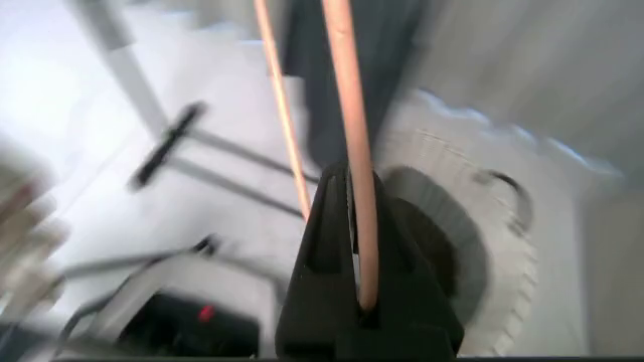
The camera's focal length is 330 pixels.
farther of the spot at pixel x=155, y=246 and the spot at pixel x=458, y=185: The spot at pixel x=155, y=246
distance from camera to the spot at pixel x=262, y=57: 1437 mm
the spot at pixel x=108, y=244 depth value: 1042 mm
